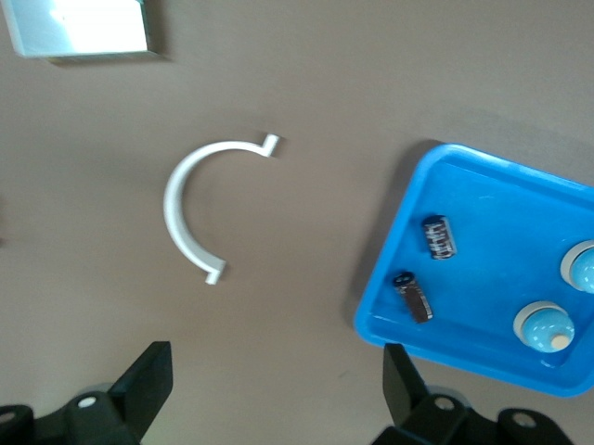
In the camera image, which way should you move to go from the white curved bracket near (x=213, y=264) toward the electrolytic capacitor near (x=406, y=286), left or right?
right
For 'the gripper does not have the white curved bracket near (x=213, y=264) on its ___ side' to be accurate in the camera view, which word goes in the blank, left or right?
right
